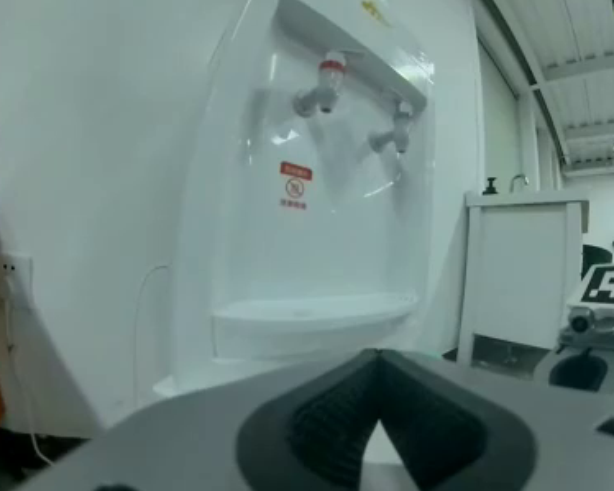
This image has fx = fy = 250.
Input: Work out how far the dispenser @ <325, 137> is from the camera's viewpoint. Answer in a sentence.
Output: The depth at the dispenser @ <325, 137> is 26.0 cm.
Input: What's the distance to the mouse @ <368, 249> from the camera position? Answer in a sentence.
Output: I can't tell, because I don't see any mouse.
